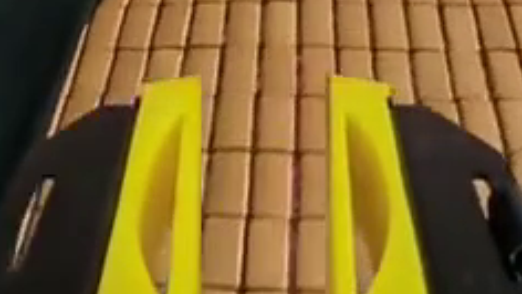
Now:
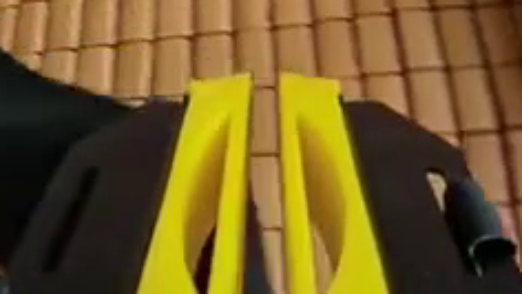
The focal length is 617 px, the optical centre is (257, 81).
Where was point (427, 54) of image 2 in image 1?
out of view
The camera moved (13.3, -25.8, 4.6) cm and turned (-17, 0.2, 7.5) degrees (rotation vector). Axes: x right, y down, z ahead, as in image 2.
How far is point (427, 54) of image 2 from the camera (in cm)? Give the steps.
Same point in image 1: out of view, so can't triangulate
Estimated depth ~ 39.6 cm
